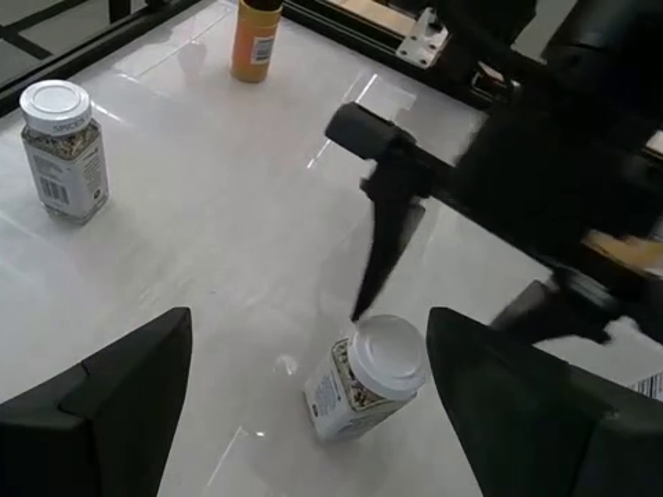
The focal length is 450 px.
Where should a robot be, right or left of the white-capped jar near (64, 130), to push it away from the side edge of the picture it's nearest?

left

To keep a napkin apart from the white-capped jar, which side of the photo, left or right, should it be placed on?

right

